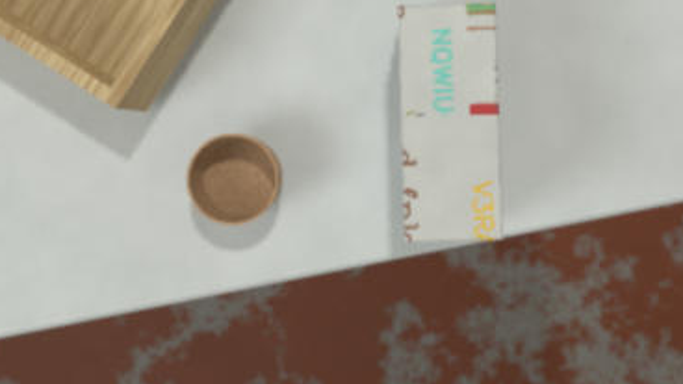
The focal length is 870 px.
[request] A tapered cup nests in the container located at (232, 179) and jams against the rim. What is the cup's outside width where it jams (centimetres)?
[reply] 3.9 cm
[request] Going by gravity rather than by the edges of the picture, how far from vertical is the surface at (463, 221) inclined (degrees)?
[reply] 90 deg
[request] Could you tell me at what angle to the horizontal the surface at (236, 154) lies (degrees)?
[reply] 0 deg
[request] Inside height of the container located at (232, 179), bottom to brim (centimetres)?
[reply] 2.1 cm
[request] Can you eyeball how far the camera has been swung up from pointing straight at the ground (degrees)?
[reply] 6 deg
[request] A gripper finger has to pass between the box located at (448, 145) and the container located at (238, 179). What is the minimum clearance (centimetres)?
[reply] 5.6 cm
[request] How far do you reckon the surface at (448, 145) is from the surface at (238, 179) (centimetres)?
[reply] 11.3 cm
